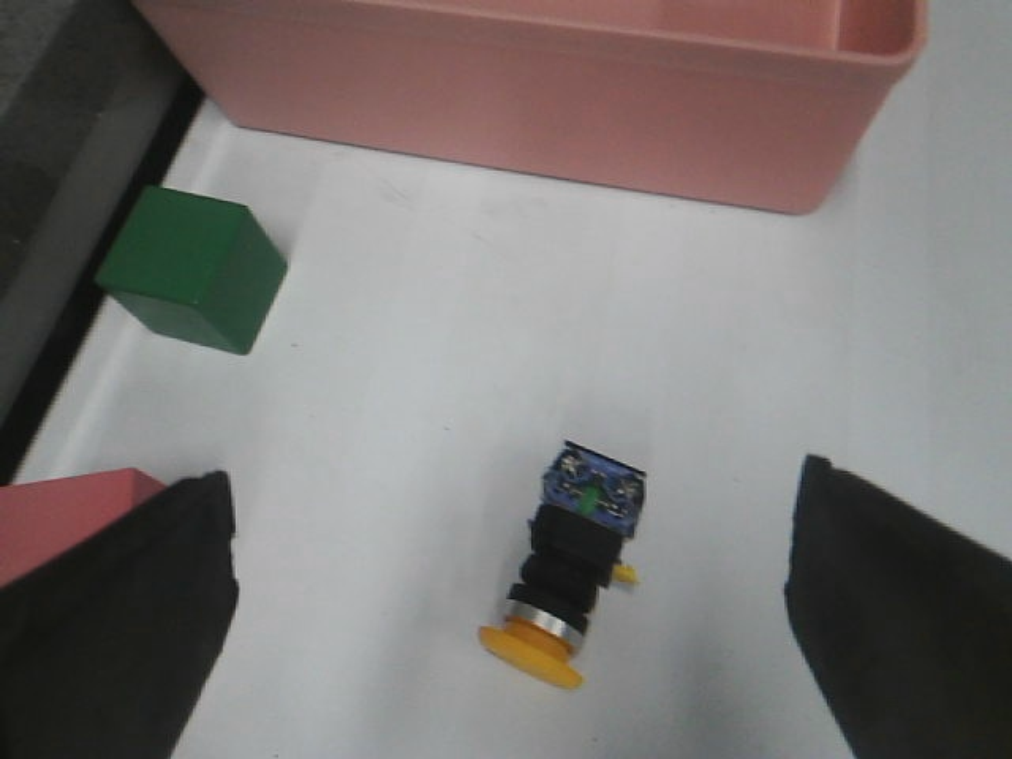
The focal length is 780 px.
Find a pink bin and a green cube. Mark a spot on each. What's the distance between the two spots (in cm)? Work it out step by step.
Pink bin: at (729, 101), depth: about 28.5 cm
Green cube: at (192, 264), depth: about 30.5 cm
Gap in the image plane: about 21.1 cm
Depth gap = 30.5 - 28.5 = 2.0 cm
Straight-line distance = sqrt(gap in the image plane^2 + depth gap^2) = sqrt(21.1^2 + 2.0^2) = 21.2 cm
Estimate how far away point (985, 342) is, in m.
0.318
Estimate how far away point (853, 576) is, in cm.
9.7
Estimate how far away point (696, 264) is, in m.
0.342
